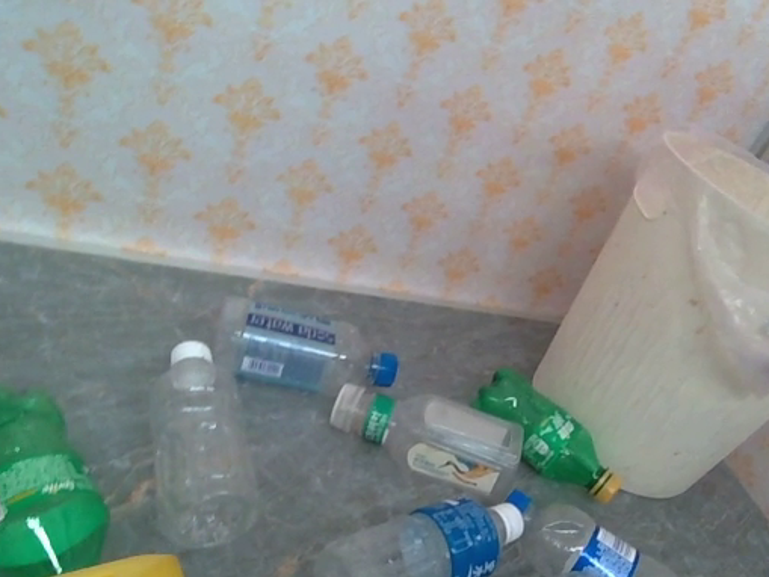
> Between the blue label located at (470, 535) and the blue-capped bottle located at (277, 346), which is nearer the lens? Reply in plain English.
When the blue-capped bottle located at (277, 346) and the blue label located at (470, 535) are compared by distance to the camera, the closer is the blue label.
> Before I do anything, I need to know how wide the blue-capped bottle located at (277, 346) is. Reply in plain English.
The true width of the blue-capped bottle located at (277, 346) is 6.5 centimeters.
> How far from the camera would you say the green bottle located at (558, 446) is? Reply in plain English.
Relative to the camera, the green bottle located at (558, 446) sits at a depth of 55.3 centimeters.
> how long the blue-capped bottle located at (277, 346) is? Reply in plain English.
The true length of the blue-capped bottle located at (277, 346), not its pixel size, is 15.8 centimeters.
